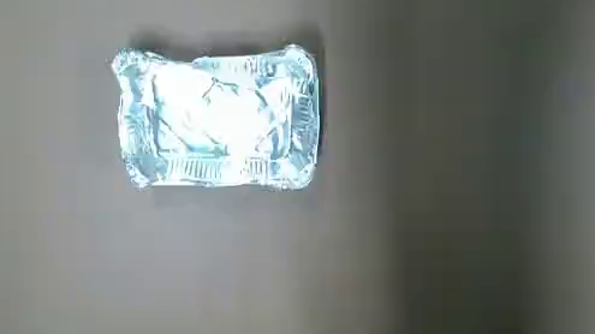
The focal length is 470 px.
Could you estimate how far the shiny aluminum foil pan at (228,120) is from the camera in centimeters? Answer in JSON. -> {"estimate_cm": 55.0}
For a two-finger grasp, how wide is the shiny aluminum foil pan at (228,120) in centimeters? Answer in JSON. -> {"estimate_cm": 14.5}
What's the biggest dimension of the shiny aluminum foil pan at (228,120) in centimeters? Answer in JSON. -> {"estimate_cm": 23.0}
